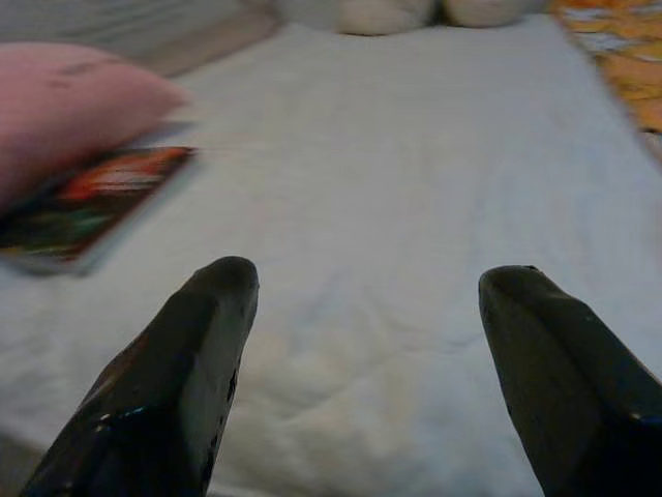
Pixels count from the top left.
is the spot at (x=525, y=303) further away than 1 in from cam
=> yep
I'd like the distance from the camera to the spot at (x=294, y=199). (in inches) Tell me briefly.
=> Around 15.9 in.
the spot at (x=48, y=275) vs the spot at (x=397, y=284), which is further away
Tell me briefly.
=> I think the spot at (x=48, y=275).
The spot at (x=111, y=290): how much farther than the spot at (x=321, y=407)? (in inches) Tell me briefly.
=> 3.2 in more distance.
